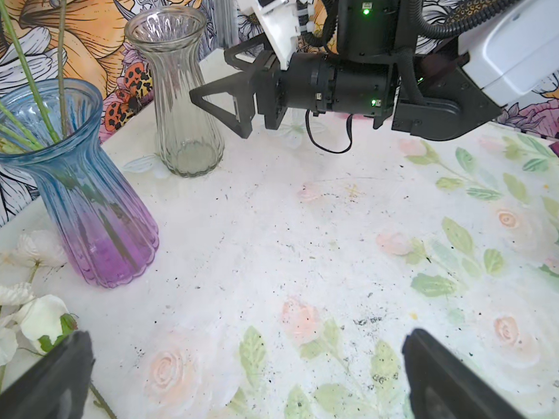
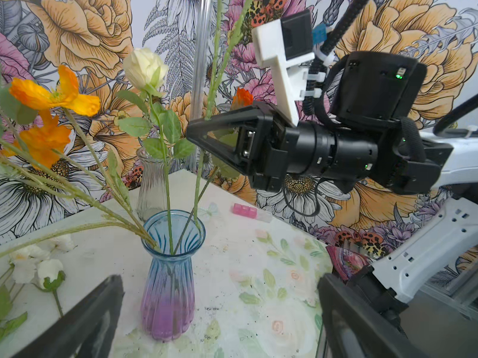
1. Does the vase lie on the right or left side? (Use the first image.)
left
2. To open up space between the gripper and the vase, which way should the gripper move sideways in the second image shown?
right
